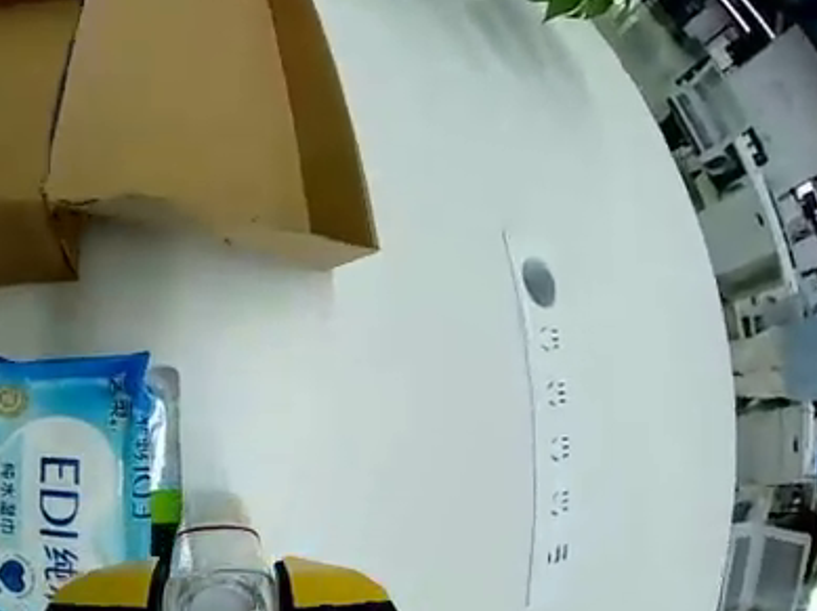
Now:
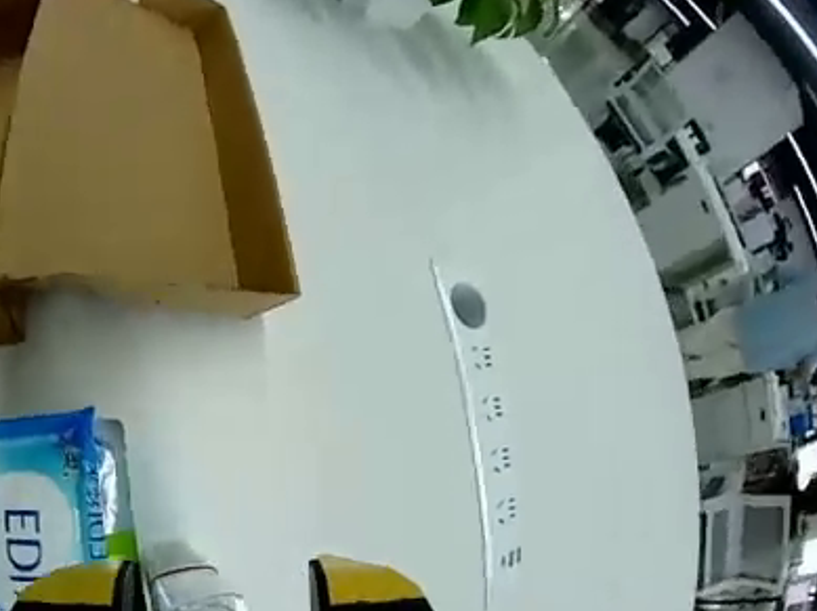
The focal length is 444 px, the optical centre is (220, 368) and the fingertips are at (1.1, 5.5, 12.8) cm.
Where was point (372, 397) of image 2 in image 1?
[440, 368]
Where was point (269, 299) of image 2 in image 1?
[343, 251]
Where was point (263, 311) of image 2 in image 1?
[335, 266]
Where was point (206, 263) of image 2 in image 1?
[277, 205]
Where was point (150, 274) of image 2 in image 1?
[219, 203]
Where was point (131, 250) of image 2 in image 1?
[200, 183]
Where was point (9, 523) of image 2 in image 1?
[45, 472]
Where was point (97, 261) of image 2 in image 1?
[165, 185]
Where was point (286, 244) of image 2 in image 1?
[363, 191]
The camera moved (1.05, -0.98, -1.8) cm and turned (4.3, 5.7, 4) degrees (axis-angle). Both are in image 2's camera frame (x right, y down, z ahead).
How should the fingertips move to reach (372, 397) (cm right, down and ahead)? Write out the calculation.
Match in image 1: (440, 368)
Lens distortion: too large to triangulate
Depth by eye: about 28.5 cm
Right of the camera: about 10.2 cm
Down from the camera: about 2.0 cm
From the fingertips = (right, down, depth) - fingertips = (10.2, 2.0, 28.5) - (1.1, 5.5, 12.8) = (9.1, -3.5, 15.7) cm
Between the fingers? no
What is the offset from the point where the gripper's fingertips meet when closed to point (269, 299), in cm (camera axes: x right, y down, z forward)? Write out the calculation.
Match in image 1: (343, 251)
Lens distortion: too large to triangulate
Depth by eye: about 23.7 cm
Right of the camera = (x - centre x) * depth / focal length = (269 - 220) * 23.7 / 444 = 2.6 cm
Down from the camera = (y - centre y) * depth / focal length = (299 - 368) * 23.7 / 444 = -3.7 cm
From the fingertips = (right, down, depth) - fingertips = (2.6, -3.7, 23.7) - (1.1, 5.5, 12.8) = (1.5, -9.2, 10.9) cm
Between the fingers? no
